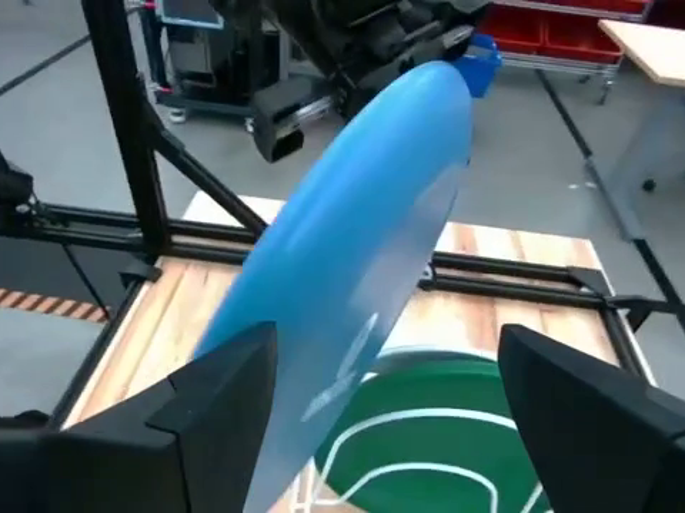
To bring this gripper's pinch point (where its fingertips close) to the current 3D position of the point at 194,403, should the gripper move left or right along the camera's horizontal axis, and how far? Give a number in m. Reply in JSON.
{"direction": "left", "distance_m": 0.033}

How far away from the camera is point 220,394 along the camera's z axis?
2.74 inches

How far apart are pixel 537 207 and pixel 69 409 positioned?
2345 millimetres

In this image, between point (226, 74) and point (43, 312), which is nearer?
point (43, 312)

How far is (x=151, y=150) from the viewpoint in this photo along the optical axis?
2.092 feet

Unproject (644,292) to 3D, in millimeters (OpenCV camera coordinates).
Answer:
(1333, 161, 2009)

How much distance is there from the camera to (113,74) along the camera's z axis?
0.56 metres

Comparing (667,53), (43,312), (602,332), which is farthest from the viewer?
(667,53)

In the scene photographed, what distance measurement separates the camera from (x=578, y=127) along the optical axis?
3.13 metres

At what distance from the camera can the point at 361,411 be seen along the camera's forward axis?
15.16 inches

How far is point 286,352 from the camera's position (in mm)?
108

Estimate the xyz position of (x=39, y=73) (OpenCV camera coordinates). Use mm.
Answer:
(-1978, -1196, 3015)

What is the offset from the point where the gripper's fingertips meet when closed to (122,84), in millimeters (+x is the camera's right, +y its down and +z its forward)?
(-281, -229, 456)

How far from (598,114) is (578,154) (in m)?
0.71

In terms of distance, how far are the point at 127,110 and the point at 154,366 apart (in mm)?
333

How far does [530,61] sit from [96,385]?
3.55 metres

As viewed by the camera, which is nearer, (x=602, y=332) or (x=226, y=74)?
(x=602, y=332)

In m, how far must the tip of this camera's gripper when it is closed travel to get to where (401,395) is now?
0.28

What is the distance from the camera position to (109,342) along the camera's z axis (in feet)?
2.06

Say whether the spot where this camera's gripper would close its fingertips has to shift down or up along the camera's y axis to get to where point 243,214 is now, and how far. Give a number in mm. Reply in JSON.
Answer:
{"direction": "up", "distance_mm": 82}

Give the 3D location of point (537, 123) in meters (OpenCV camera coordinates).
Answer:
(1.325, -0.907, 3.120)

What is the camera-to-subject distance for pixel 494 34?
3.29 meters

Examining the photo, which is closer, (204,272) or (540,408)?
(540,408)

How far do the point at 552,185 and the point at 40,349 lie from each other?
8.227 ft

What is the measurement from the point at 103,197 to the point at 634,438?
7.833ft

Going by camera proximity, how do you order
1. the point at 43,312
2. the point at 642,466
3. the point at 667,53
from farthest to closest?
1. the point at 667,53
2. the point at 43,312
3. the point at 642,466

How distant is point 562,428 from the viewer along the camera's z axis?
0.08 metres
